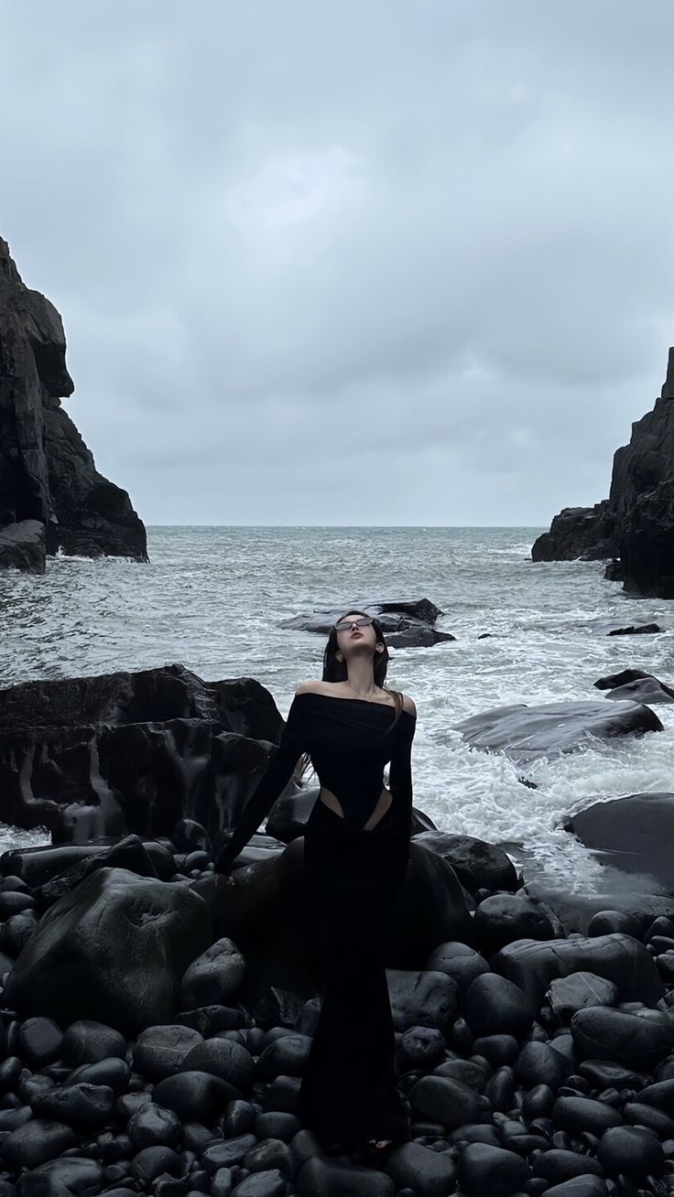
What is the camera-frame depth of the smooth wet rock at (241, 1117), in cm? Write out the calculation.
Opposite edges: (238, 1099), (238, 1136)
Real size across the line of sight ≈ 14.5 cm
Size in the image = 1136 - 1099 = 37 px
Focal length ≈ 890 px
Depth = focal length · real size / size in the image = 890 · 14.5 / 37 = 348.8 cm
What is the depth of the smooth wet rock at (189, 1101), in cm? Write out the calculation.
Opposite edges: (159, 1082), (215, 1120)
Real size across the line of sight ≈ 27.2 cm
Size in the image = √((215 - 159)² + (1120 - 1082)²) = 68 px
Depth = focal length · real size / size in the image = 890 · 27.2 / 68 = 356.0 cm
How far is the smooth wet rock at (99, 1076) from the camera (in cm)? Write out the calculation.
Opposite edges: (73, 1071), (128, 1082)
Real size across the line of sight ≈ 23.2 cm
Size in the image = √((128 - 73)² + (1082 - 1071)²) = 56 px
Depth = focal length · real size / size in the image = 890 · 23.2 / 56 = 368.7 cm
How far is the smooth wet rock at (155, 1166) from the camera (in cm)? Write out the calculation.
Opposite edges: (135, 1181), (179, 1156)
Real size across the line of sight ≈ 18.7 cm
Size in the image = √((179 - 135)² + (1181 - 1156)²) = 51 px
Depth = focal length · real size / size in the image = 890 · 18.7 / 51 = 326.3 cm
